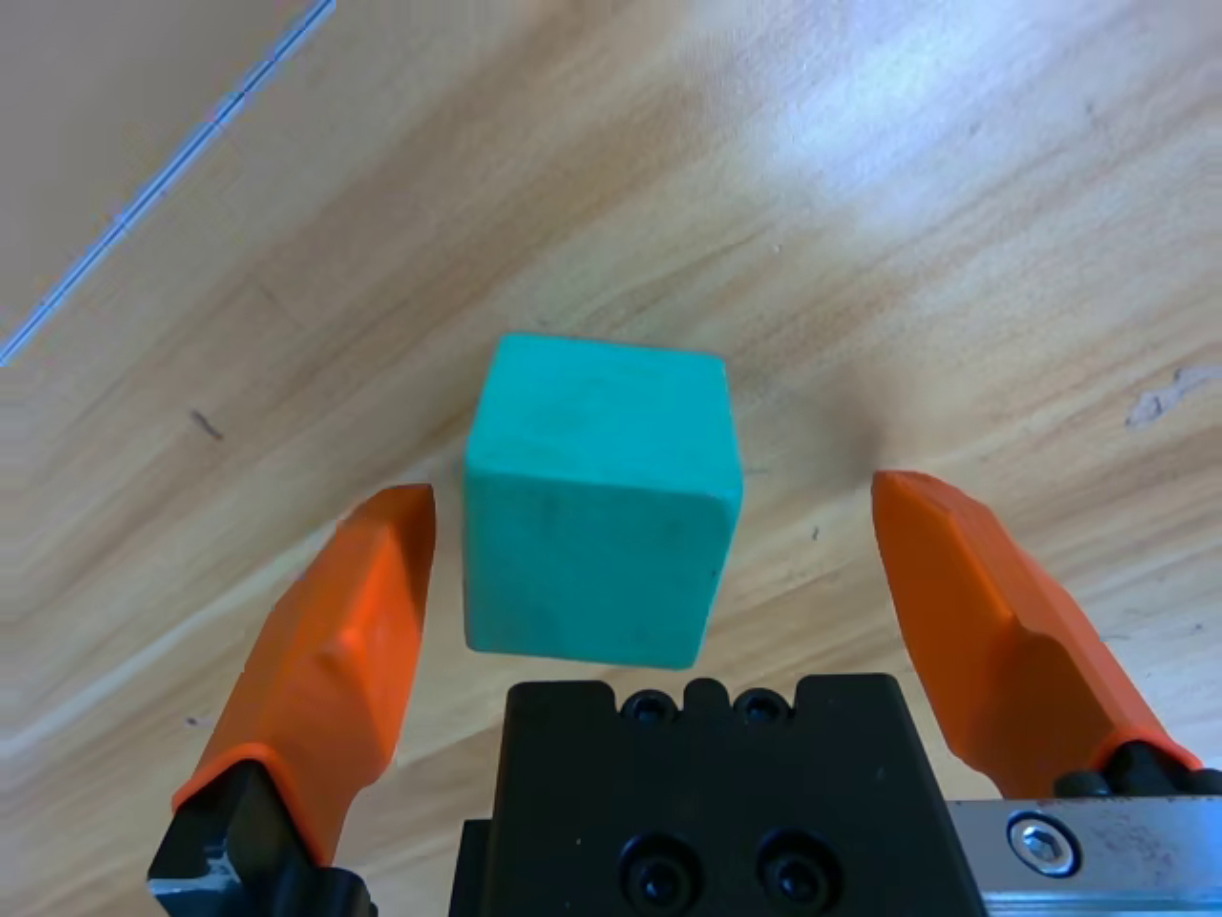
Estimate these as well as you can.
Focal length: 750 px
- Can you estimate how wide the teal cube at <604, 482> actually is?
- Approx. 3.9 centimetres.
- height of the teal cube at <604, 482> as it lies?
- Approx. 4.1 centimetres.
